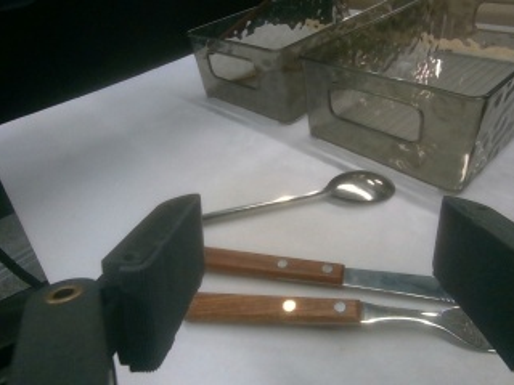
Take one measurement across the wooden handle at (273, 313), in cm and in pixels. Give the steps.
Actual span ≈ 1.3 cm
Edges: (273, 323), (274, 298)
Apparent span = √((274 − 273)² + (323 − 298)²) = 25 px
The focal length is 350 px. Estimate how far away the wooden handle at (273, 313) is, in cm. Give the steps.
Distance = focal length × actual span ÷ apparent span = 350 × 1.3 ÷ 25 = 18.2 cm
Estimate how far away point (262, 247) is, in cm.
23.8
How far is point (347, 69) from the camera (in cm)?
26.1
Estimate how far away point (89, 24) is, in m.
0.995
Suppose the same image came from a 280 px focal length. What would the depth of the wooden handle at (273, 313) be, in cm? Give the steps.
Distance = focal length × actual span ÷ apparent span = 280 × 1.3 ÷ 25 = 14.6 cm
